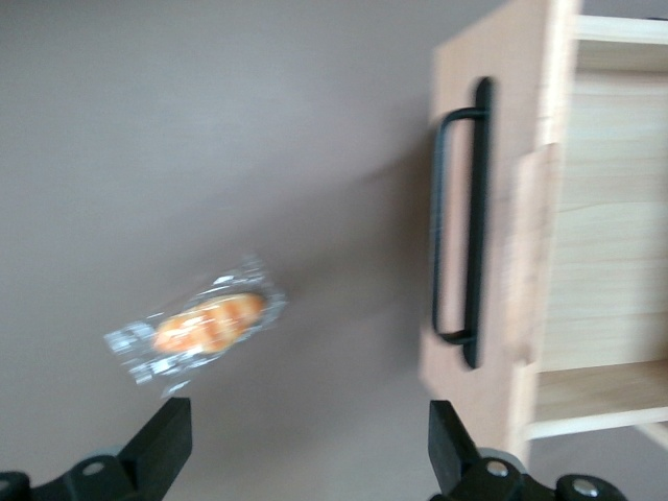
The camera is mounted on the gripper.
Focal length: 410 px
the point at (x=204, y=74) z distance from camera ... 44.2cm
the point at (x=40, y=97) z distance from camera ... 41.6cm
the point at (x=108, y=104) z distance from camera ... 42.9cm
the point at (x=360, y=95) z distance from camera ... 48.0cm
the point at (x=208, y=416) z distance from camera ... 51.0cm
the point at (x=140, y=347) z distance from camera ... 47.6cm
